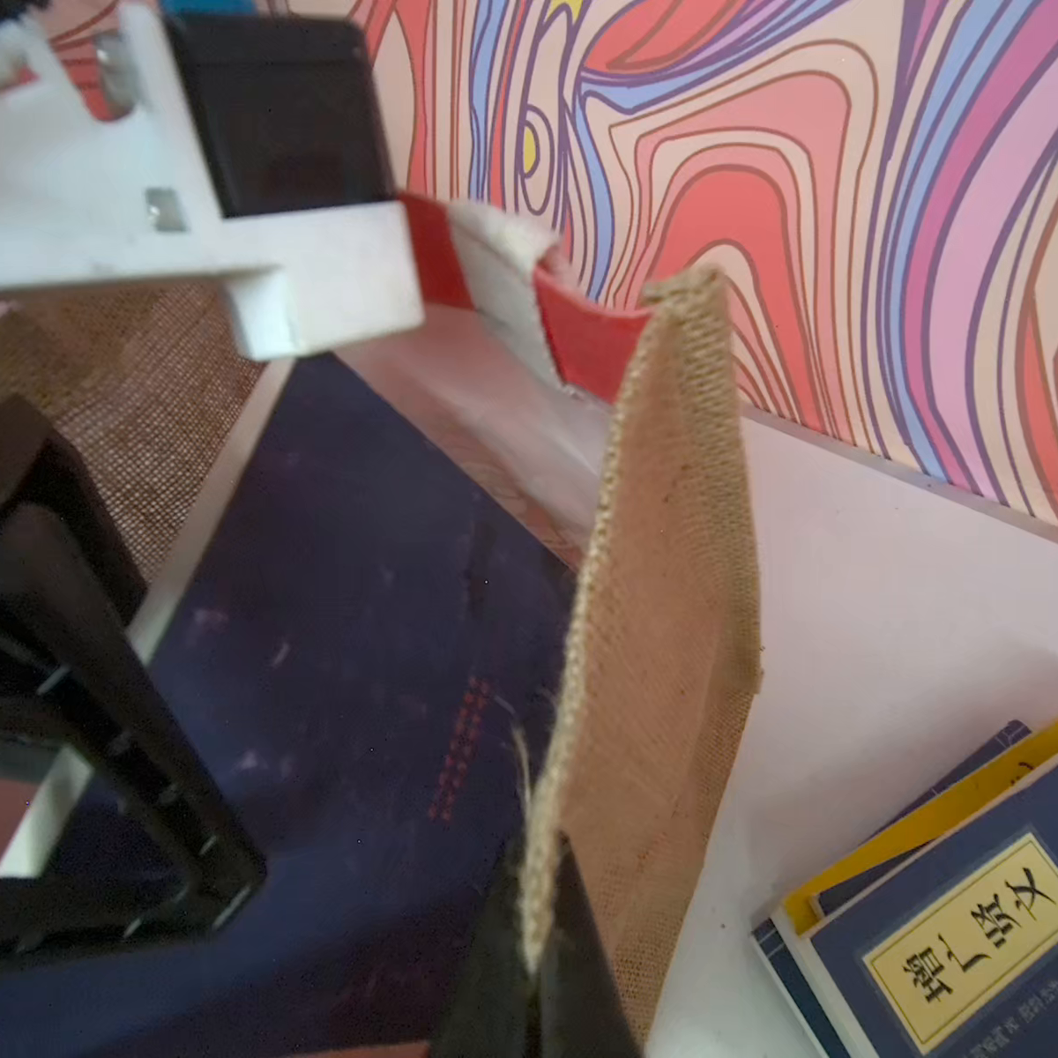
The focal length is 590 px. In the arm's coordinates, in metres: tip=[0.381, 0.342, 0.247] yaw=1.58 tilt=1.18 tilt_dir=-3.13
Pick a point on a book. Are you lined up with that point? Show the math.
Book: at (346, 641)
Where the gripper would land, going straight down: (543, 865)
Error right in the image: about -0.059 m
Error up in the image: about 0.067 m
Image right, in the arm's axes = (cos(yaw), sin(yaw)) = (cos(1.58), sin(1.58)) = (-0.009, 1.000)
Image up, in the arm's axes = (-sin(yaw), cos(yaw)) = (-1.000, -0.009)
Move = error right * image right + error up * image up = -0.059 * (-0.009, 1.000) + 0.067 * (-1.000, -0.009) = (-0.066, -0.060) m
New position = tip + move = (0.381, 0.342) + (-0.066, -0.060) = (0.315, 0.282) m
Distance to move = sqrt((-0.066)^2 + (-0.060)^2) = 0.089 m
Lined up (within 0.02 m)? 0.089 >= 0.02, so no
